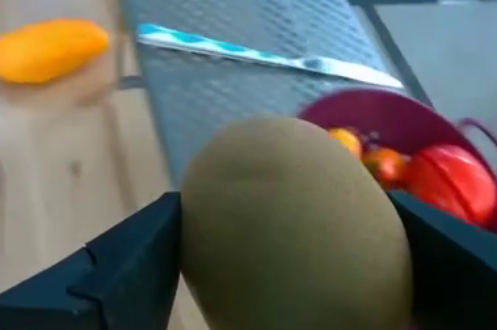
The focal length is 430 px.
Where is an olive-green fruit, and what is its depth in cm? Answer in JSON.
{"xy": [294, 242], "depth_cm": 8.2}
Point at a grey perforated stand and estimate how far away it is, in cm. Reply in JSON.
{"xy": [241, 66], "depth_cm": 34.5}
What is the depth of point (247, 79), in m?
0.34
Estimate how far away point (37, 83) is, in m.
0.44
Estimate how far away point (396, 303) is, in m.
0.08
